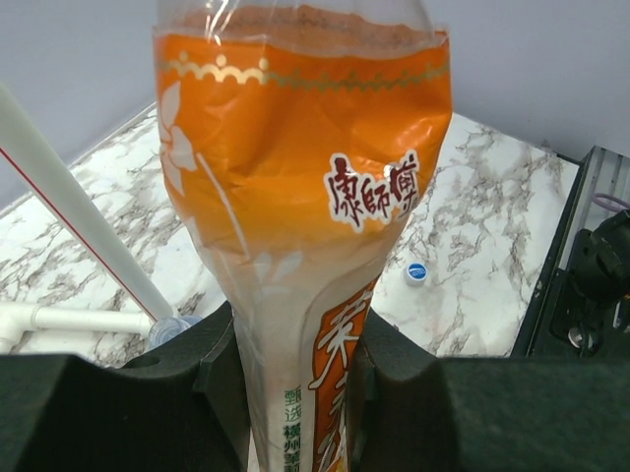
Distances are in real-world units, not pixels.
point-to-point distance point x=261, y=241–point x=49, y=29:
65.0cm.
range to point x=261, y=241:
6.1cm.
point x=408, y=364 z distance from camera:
7.3cm.
